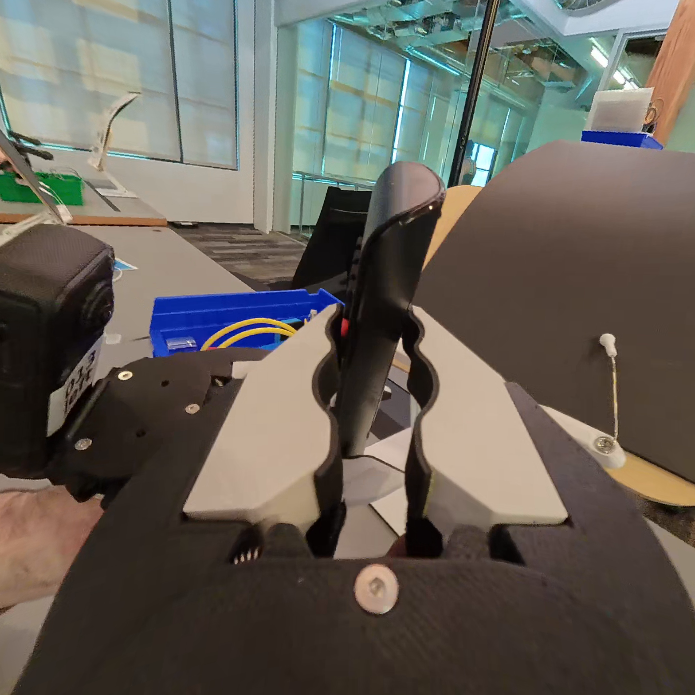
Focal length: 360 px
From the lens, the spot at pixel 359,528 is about 35.8 cm away.
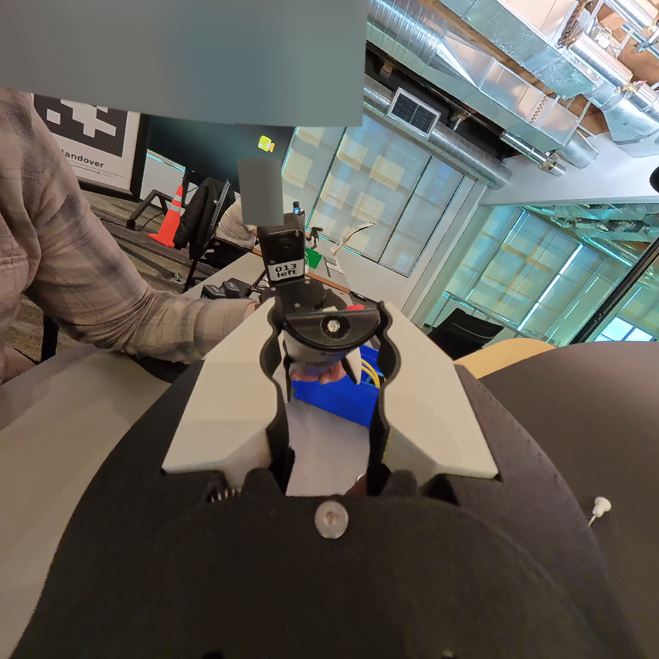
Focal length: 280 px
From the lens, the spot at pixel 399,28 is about 246.0 cm away.
